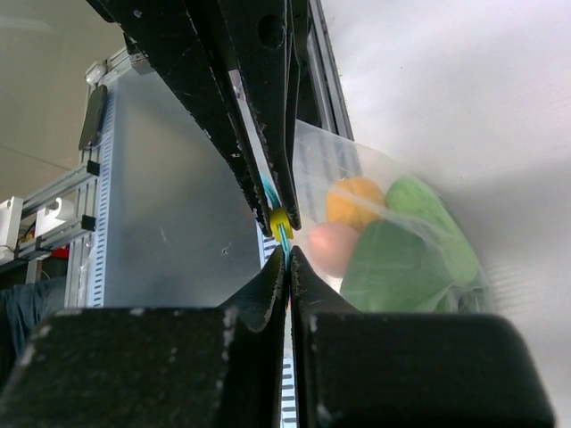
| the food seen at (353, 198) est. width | 6 cm. |
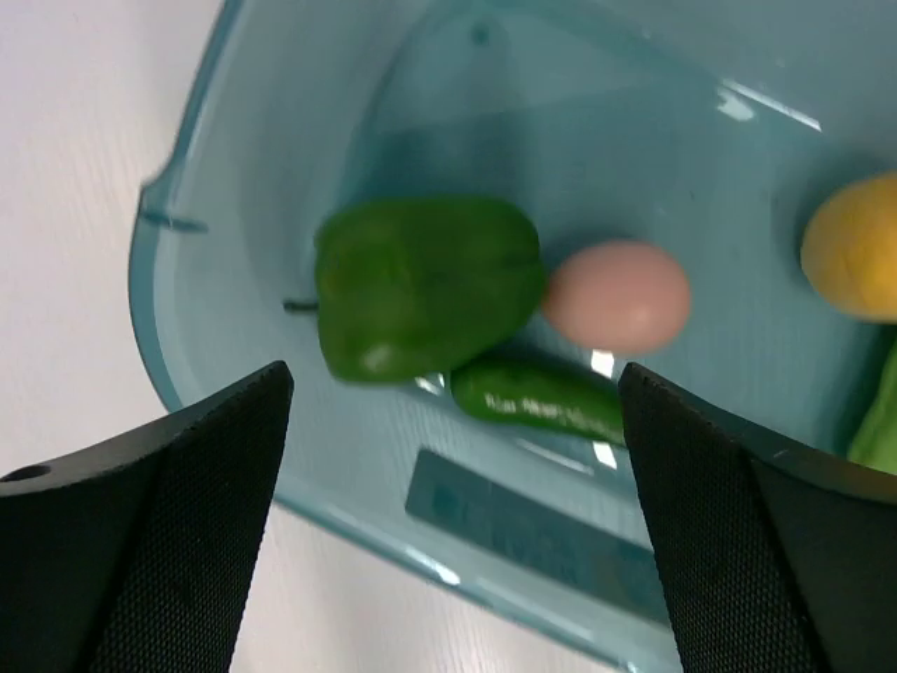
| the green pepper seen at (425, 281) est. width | 9 cm. |
